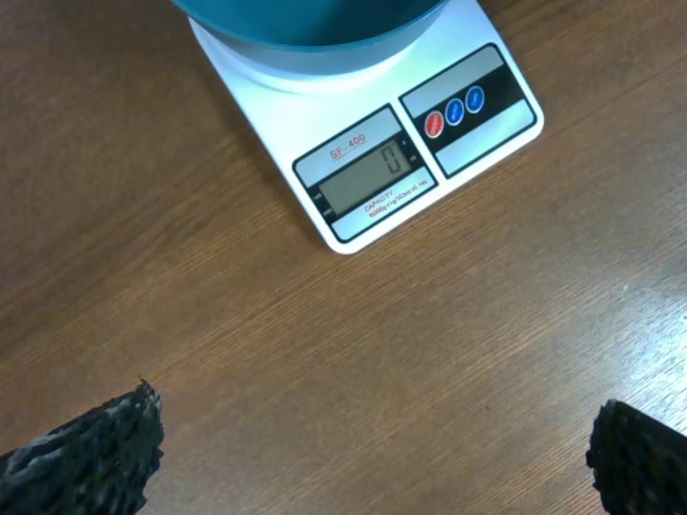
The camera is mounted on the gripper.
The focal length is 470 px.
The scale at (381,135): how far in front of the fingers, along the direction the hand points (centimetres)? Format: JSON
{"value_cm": 20.4}

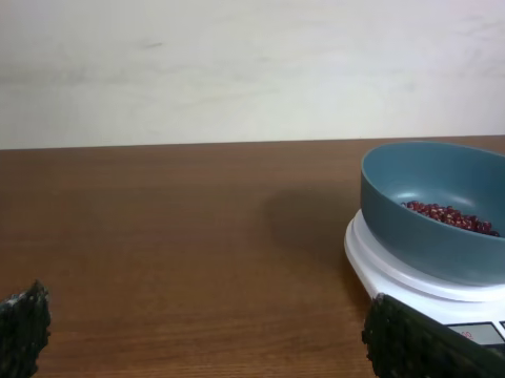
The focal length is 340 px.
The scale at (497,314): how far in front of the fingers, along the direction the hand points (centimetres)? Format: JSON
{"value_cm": 12.7}

